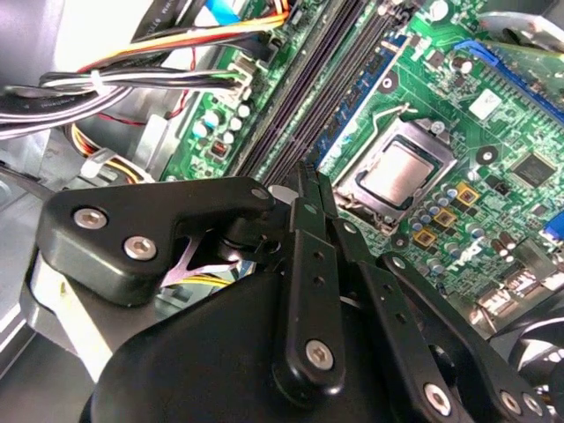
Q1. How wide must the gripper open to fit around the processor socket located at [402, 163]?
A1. 2.5 in.

